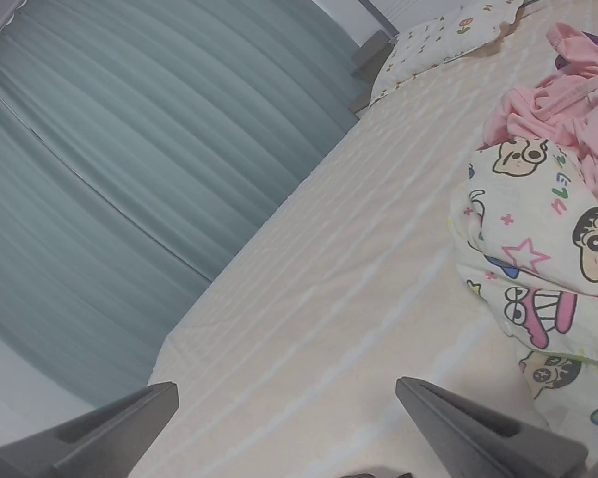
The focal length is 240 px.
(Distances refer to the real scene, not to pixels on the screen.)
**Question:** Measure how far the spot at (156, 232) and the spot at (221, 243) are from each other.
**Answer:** about 38.1cm

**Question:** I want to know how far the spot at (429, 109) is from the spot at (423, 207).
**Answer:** about 37.2cm

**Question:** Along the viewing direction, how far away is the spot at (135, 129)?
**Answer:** about 108.3cm

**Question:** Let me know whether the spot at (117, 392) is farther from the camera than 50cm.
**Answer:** yes

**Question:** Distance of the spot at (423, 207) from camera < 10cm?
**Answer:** no

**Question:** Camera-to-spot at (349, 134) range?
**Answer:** about 98.8cm

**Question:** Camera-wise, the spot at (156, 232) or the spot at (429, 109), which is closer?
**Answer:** the spot at (429, 109)

